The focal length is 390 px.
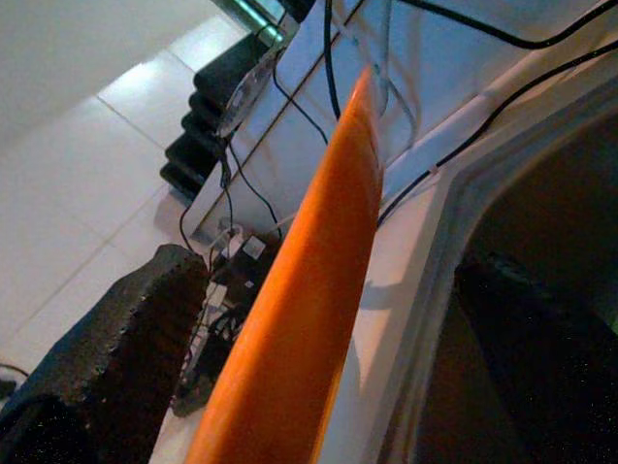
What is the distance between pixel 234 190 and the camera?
2.468 ft

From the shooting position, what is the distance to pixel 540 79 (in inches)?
14.61

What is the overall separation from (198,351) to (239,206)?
30.0cm

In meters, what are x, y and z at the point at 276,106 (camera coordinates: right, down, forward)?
(-0.045, -0.175, 0.538)

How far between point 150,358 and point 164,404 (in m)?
0.010

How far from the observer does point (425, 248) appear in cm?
39.5

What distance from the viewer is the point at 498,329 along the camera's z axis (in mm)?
84

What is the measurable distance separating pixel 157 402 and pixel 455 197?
384 millimetres

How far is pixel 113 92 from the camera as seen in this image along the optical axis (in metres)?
0.977

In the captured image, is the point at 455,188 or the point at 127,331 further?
the point at 455,188

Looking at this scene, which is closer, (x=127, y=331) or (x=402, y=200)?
(x=127, y=331)

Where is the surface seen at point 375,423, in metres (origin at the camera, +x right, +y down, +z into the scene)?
(0.048, 0.137, 0.278)

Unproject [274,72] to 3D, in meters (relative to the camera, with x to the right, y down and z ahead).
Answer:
(-0.045, -0.205, 0.494)

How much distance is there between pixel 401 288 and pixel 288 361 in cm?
31.9

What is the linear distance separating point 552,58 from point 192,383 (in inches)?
25.73

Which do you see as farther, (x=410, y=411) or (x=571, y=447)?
(x=410, y=411)

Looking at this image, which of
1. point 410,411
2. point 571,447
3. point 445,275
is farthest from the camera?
point 445,275

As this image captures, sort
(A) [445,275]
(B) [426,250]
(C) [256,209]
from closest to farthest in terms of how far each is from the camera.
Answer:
1. (A) [445,275]
2. (B) [426,250]
3. (C) [256,209]

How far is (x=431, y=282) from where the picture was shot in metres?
0.343

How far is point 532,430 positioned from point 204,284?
0.075 metres

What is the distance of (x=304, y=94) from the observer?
503 millimetres

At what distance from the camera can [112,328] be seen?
0.214 feet

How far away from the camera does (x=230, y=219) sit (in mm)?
851
